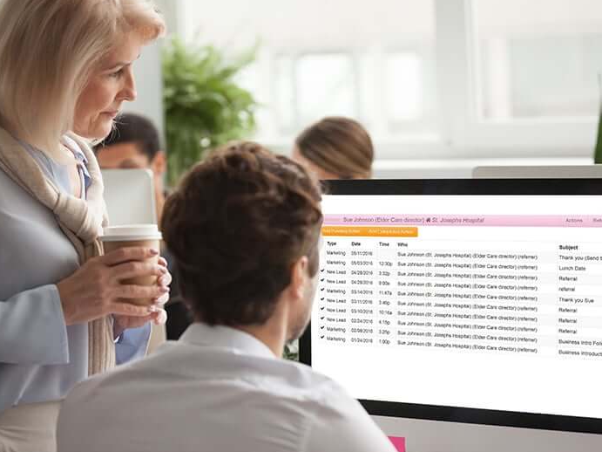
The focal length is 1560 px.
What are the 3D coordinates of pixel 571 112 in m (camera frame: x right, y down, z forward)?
(1.14, -0.48, 6.56)

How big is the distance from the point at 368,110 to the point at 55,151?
4.93 metres

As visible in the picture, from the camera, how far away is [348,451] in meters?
1.54

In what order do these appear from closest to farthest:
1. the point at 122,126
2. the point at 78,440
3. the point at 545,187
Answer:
the point at 78,440 < the point at 545,187 < the point at 122,126

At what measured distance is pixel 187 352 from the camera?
5.47ft

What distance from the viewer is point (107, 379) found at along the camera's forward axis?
1.72 m

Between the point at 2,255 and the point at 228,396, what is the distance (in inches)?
28.3

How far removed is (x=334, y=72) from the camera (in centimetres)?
729

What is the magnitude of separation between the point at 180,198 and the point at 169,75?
17.8 feet

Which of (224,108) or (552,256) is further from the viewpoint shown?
(224,108)

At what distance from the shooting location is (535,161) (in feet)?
21.1

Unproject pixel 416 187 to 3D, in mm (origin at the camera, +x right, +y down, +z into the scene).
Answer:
(171, -57, 2292)

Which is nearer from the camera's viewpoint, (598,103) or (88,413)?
(88,413)

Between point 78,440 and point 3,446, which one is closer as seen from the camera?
point 78,440

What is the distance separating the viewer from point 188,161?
7091 mm

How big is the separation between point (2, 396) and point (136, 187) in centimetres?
155

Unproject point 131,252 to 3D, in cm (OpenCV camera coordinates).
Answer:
(-24, 4, 222)

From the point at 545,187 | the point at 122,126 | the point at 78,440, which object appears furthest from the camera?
the point at 122,126

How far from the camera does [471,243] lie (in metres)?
2.26

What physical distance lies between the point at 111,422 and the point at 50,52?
2.46 ft

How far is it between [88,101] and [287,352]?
616 mm

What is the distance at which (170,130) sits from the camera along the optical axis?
7.04 metres

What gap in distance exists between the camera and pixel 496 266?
2.24m
